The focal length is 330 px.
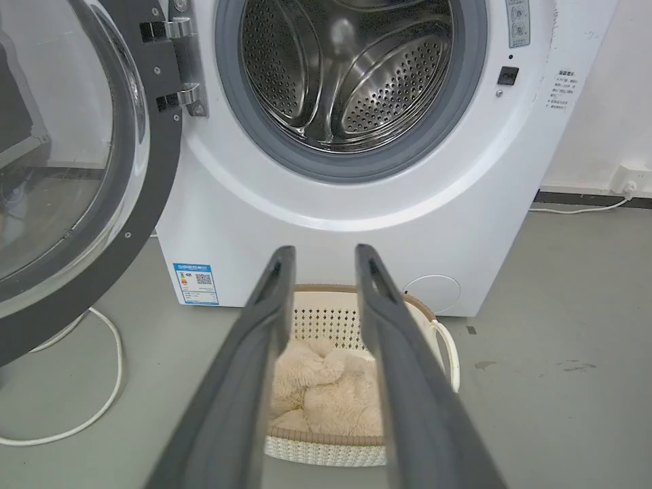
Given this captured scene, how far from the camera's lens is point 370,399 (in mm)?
463

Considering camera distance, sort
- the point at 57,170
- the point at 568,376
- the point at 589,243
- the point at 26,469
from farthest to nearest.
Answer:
the point at 589,243 → the point at 568,376 → the point at 26,469 → the point at 57,170

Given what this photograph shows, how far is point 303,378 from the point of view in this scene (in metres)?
0.467

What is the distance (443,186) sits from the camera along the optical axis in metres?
0.509

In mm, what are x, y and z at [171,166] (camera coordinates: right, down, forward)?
(-198, -100, 424)

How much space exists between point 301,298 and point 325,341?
0.088m

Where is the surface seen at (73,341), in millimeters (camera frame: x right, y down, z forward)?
(-487, 187, 642)

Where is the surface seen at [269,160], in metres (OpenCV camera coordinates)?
(-0.086, -0.126, 0.498)

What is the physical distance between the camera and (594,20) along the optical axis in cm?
35.2

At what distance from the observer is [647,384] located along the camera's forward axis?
600 mm

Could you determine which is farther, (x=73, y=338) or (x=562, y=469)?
(x=73, y=338)

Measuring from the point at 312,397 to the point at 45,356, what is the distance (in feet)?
1.708

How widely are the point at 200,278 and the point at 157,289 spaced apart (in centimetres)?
19.3

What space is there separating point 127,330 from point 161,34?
0.546 metres

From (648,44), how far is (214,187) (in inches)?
46.27

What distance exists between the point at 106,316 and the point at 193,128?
46.4 cm

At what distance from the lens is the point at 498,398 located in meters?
0.579

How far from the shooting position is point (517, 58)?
0.397 m

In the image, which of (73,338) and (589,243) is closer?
(73,338)

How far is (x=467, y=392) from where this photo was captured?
587 millimetres

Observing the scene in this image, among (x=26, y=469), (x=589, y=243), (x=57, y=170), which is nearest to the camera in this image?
(x=57, y=170)

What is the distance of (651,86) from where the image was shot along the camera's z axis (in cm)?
87.4

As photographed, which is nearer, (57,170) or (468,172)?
(57,170)
